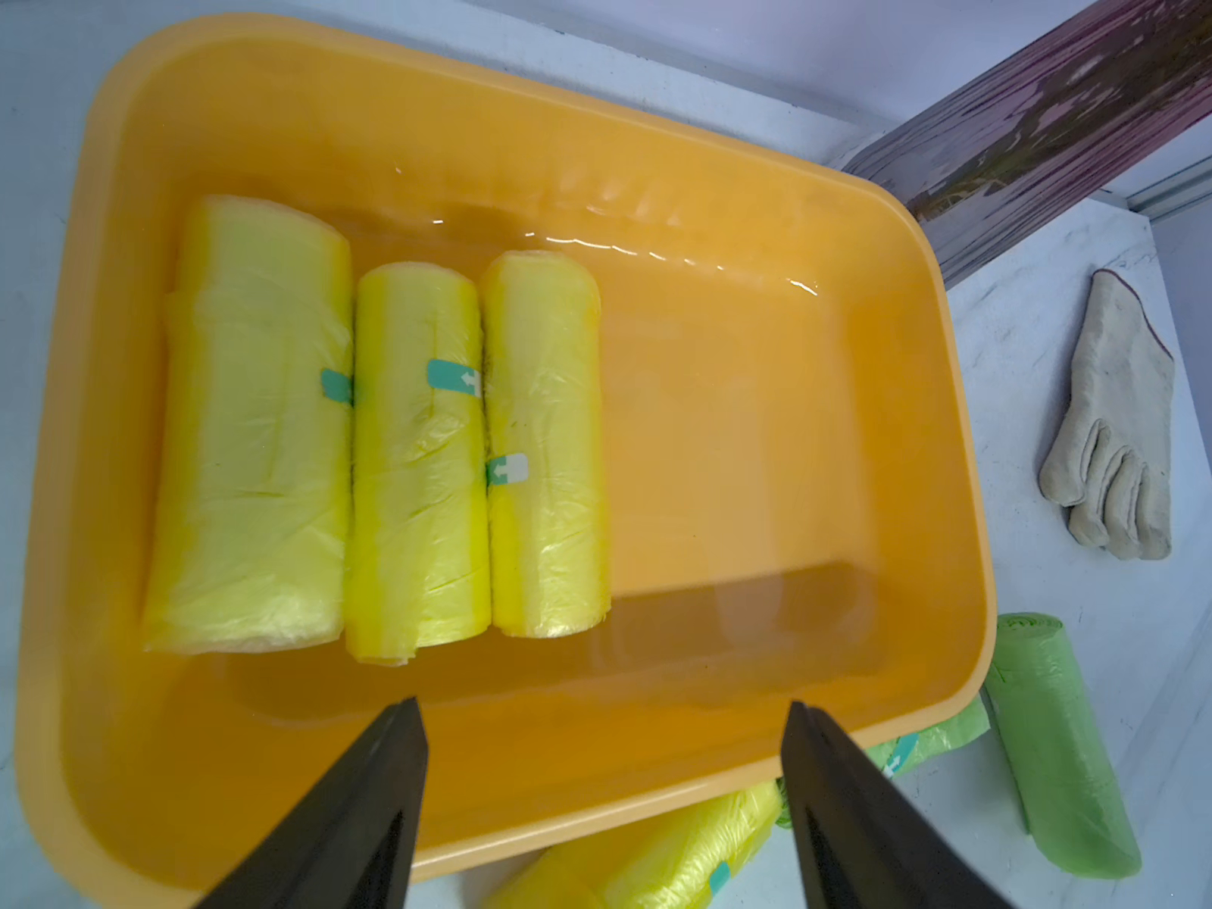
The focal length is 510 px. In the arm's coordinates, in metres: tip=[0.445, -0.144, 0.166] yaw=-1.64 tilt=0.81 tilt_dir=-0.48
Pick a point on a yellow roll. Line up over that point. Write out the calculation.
Yellow roll: at (244, 588)
Spot straight below the gripper: (503, 653)
Offset right in the picture ≈ -0.084 m
Offset up in the picture ≈ 0.026 m
Picture right, in the arm's axes = (cos(yaw), sin(yaw)) = (cos(-1.64), sin(-1.64)) = (-0.069, -0.998)
Picture up, in the arm's axes = (-sin(yaw), cos(yaw)) = (0.998, -0.069)
Move = offset right × picture right + offset up × picture up = -0.084 × (-0.069, -0.998) + 0.026 × (0.998, -0.069) = (0.032, 0.082) m
Goal = tip + move = (0.445, -0.144) + (0.032, 0.082) = (0.477, -0.062) m
Distance to move = √(0.032² + 0.082²) = 0.088 m
Already lined up (within 0.02 m)? 0.088 ≥ 0.02, so no
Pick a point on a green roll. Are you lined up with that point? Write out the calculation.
Green roll: at (1062, 768)
Spot straight below the gripper: (503, 653)
Offset right in the picture ≈ 0.324 m
Offset up in the picture ≈ -0.073 m
Picture right, in the arm's axes = (cos(yaw), sin(yaw)) = (cos(-1.64), sin(-1.64)) = (-0.069, -0.998)
Picture up, in the arm's axes = (-sin(yaw), cos(yaw)) = (0.998, -0.069)
Move = offset right × picture right + offset up × picture up = 0.324 × (-0.069, -0.998) + (-0.073) × (0.998, -0.069) = (-0.095, -0.318) m
Goal = tip + move = (0.445, -0.144) + (-0.095, -0.318) = (0.350, -0.462) m
Distance to move = √((-0.095)² + (-0.318)²) = 0.332 m
Lined up (within 0.02 m)? 0.332 ≥ 0.02, so no
